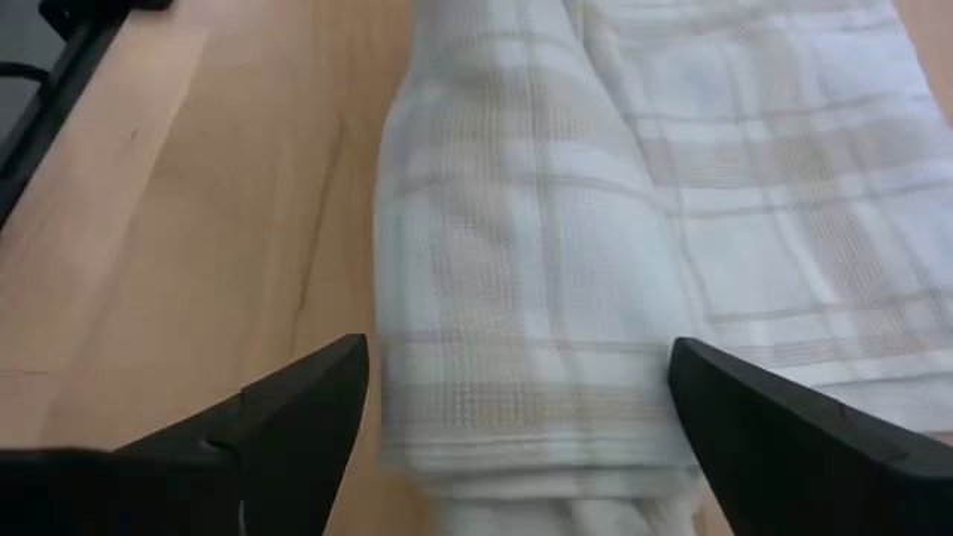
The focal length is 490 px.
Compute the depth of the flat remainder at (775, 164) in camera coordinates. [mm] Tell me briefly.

Approximately 181 millimetres.

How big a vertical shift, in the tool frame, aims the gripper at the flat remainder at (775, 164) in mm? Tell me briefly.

Target offset 29 millimetres up.

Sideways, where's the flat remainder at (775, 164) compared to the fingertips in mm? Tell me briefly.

About 102 millimetres right, I think.

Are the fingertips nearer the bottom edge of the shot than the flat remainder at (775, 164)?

Yes.

